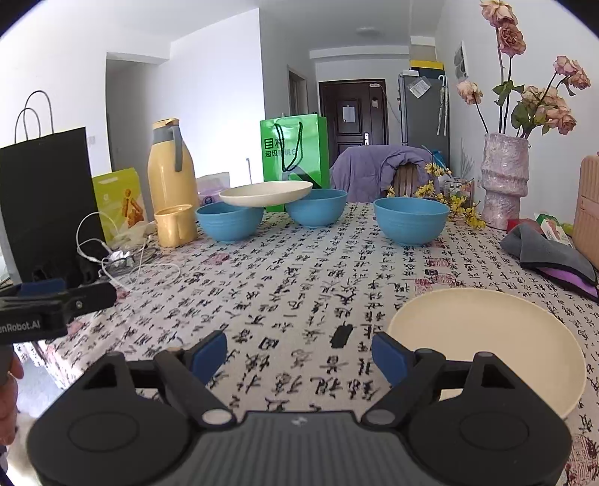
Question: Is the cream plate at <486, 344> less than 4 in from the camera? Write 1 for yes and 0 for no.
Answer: 0

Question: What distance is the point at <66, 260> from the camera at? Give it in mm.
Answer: 408 mm

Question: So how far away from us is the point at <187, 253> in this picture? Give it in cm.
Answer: 52.6 cm

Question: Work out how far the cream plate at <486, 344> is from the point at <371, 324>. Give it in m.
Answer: 0.128 m

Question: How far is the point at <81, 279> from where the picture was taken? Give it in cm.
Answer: 41.9 cm

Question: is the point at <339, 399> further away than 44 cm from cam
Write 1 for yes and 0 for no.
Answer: 0

